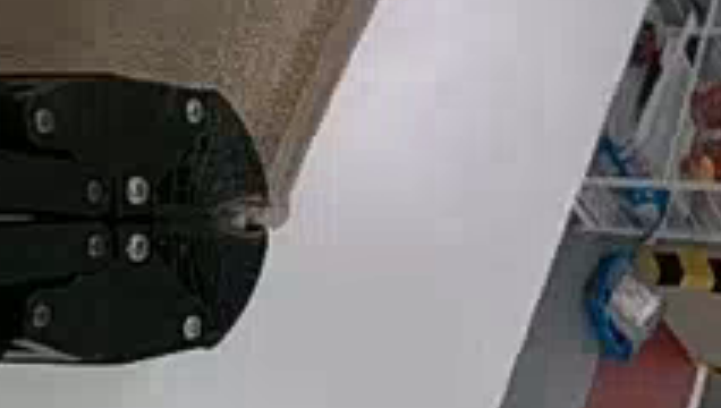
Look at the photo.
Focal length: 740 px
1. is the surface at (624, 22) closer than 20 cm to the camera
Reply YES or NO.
NO
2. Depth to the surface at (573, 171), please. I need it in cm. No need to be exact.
about 51 cm
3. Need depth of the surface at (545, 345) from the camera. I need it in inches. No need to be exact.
about 79 in
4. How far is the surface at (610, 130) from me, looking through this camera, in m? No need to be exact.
about 1.87 m
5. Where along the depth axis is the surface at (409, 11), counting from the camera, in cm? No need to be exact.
about 39 cm
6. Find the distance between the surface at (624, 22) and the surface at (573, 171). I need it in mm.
about 138 mm
